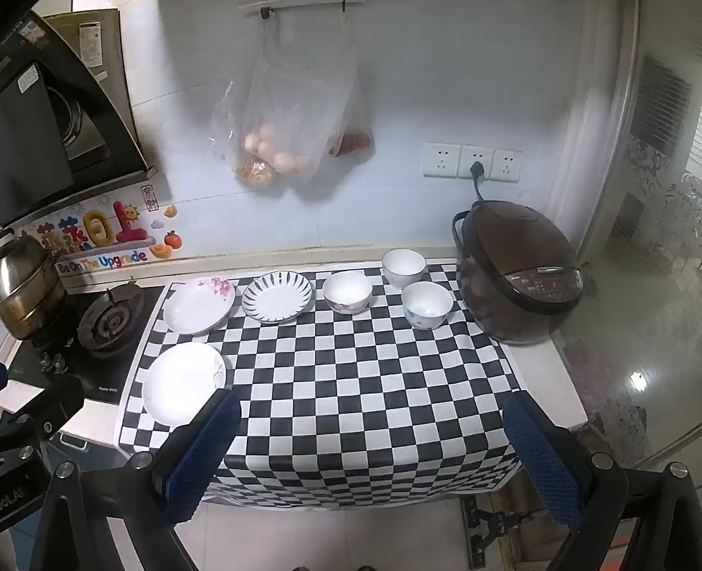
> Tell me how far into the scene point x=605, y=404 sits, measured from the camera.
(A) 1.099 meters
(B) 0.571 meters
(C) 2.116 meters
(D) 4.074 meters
(B) 0.571 meters
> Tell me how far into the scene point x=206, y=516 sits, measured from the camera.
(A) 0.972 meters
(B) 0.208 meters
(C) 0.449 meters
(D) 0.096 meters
(A) 0.972 meters
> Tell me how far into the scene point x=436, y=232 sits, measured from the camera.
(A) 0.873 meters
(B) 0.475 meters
(A) 0.873 meters
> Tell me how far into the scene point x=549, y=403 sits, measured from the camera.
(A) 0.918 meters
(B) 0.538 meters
(B) 0.538 meters
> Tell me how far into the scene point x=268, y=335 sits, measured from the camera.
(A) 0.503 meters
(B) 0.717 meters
(B) 0.717 meters
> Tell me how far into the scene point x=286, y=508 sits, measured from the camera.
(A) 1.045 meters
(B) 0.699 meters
(B) 0.699 meters
